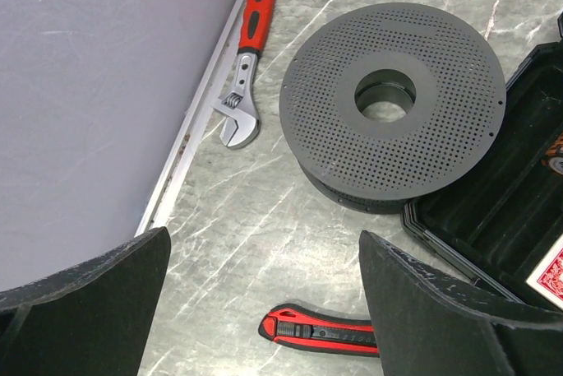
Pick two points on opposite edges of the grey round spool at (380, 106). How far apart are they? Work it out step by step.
Physical span ≈ 19.7 cm
Endpoints: (292, 150), (493, 51)
Span in pixels = √((493 − 292)² + (150 − 51)²) = 224 px
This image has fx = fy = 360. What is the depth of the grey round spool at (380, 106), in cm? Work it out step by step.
Depth = focal length × physical span ÷ span in pixels = 360 × 19.7 ÷ 224 = 31.7 cm
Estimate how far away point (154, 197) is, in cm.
45.2
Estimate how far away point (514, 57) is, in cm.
37.1
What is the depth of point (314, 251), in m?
0.371
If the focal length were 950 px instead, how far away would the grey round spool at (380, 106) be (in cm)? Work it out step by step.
Depth = focal length × physical span ÷ span in pixels = 950 × 19.7 ÷ 224 = 83.5 cm
